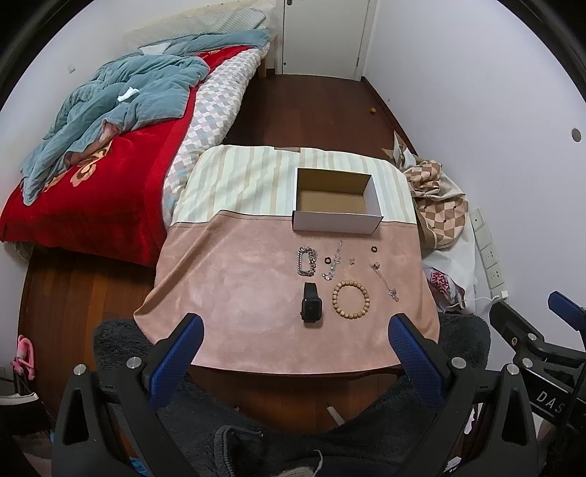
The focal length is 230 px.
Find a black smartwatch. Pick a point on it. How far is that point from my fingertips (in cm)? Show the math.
Where the fingertips would meet: at (294, 307), depth ~ 13.1 cm
Black smartwatch: at (312, 302), depth ~ 36.2 cm
Ahead = object depth - fingertip depth = 36.2 - 13.1 = 23.1 cm
Right of the fingertips ~ 2.9 cm
Down from the fingertips ~ 5.3 cm
Distance = sqrt(ahead**2 + right**2 + down**2) = sqrt(23.1**2 + 2.9**2 + 5.3**2) = 23.9 cm
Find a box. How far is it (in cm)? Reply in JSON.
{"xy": [332, 201], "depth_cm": 52.2}
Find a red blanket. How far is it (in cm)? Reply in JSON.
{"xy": [102, 207], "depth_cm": 46.5}
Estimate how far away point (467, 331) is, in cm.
32.6
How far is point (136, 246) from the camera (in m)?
0.580
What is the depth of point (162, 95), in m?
0.575
